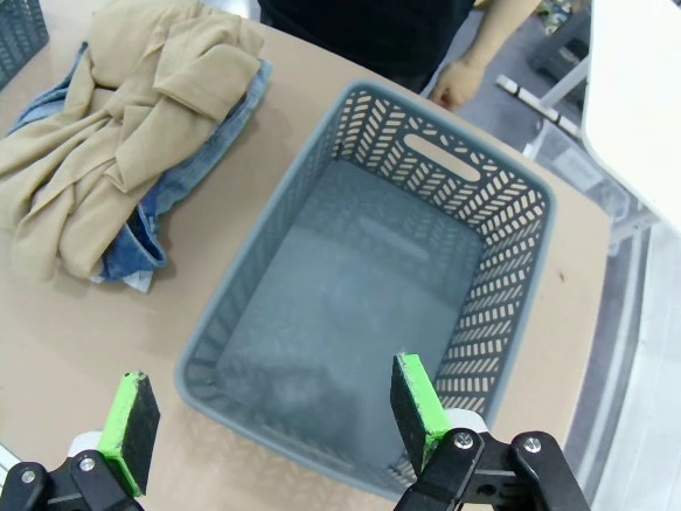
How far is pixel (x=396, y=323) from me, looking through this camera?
0.422 metres
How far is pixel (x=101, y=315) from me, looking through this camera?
0.370 metres
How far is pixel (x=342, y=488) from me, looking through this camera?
0.367 metres
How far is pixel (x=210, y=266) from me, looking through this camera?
0.407 metres
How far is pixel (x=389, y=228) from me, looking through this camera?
0.452 metres
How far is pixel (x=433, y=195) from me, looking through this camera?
0.453 metres
